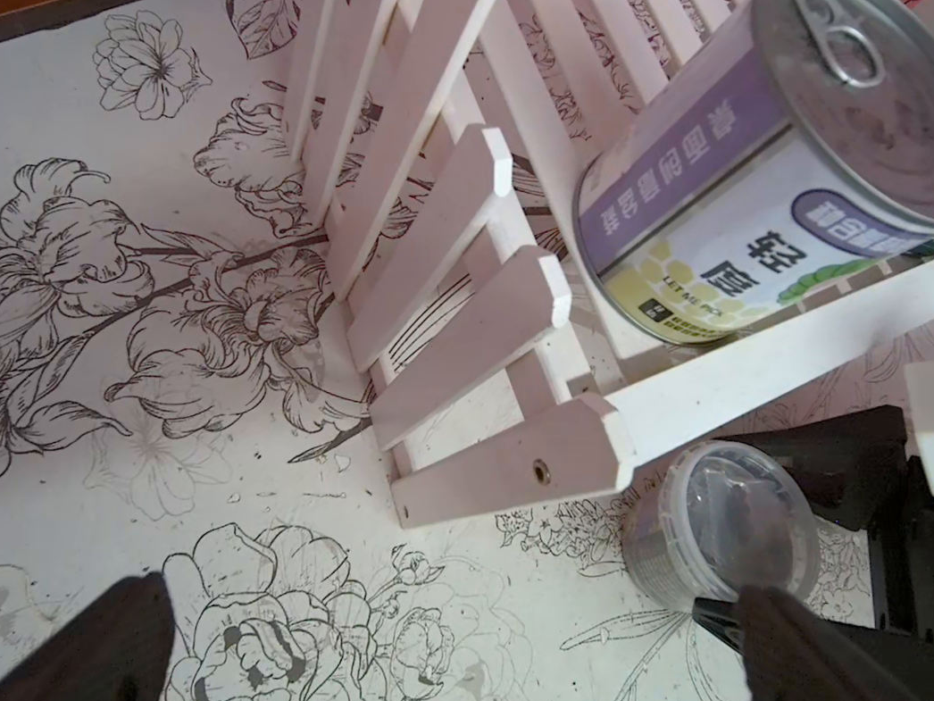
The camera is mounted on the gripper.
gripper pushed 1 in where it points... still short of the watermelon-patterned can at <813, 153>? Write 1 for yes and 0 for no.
1

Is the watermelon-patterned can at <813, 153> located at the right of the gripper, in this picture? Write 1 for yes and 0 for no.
1

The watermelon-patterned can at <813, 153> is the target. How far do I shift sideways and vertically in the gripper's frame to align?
right: 3.0 in and up: 2.0 in

